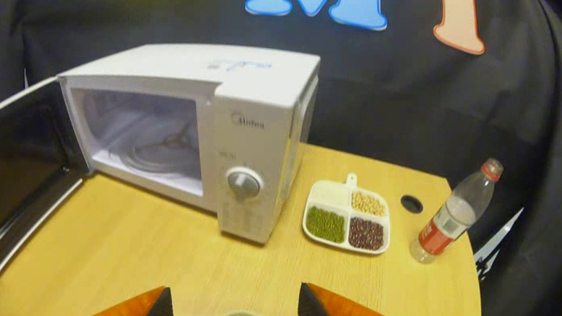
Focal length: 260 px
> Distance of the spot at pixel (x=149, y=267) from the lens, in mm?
Around 289 mm
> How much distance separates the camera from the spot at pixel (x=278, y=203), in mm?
Around 324 mm
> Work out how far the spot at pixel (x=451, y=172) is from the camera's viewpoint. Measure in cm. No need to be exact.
Around 64 cm
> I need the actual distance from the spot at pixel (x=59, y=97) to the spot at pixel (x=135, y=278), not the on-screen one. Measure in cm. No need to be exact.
Around 37 cm
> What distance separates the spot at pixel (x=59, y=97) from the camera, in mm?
Around 310 mm
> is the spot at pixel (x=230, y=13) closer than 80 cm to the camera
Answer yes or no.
Yes
